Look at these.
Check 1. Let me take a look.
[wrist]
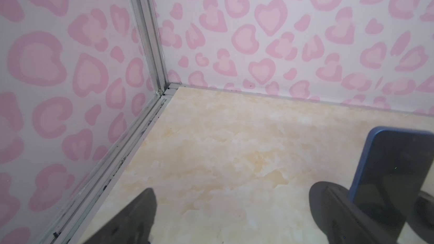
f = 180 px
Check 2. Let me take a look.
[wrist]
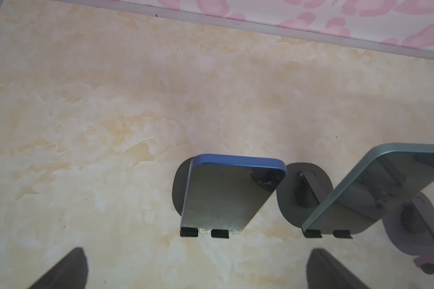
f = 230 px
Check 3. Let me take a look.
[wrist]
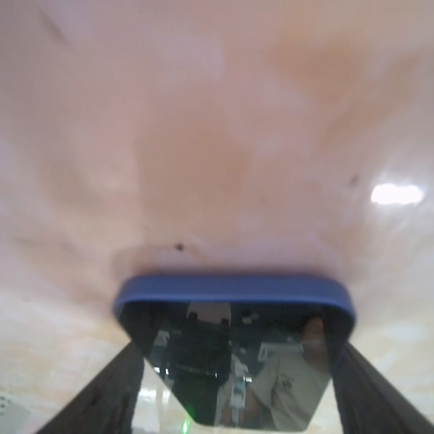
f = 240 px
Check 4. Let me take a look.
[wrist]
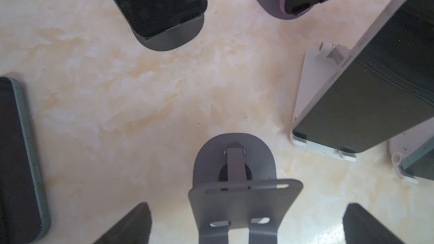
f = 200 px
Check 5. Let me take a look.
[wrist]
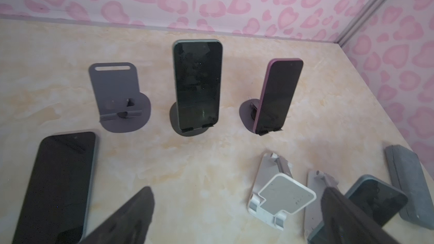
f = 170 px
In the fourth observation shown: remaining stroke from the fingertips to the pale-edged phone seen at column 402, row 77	0.042 meters
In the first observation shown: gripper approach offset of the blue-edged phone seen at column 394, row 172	0.072 meters
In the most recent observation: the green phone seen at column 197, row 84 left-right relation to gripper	Left
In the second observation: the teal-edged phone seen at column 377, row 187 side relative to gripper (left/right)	Right
